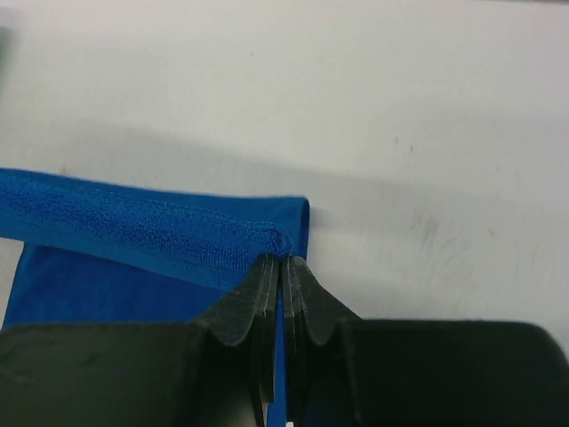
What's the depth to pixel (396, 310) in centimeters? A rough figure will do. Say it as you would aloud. thirty-two centimetres
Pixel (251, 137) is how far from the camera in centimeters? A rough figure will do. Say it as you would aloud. thirty-seven centimetres
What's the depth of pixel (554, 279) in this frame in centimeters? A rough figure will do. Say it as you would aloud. thirty-one centimetres
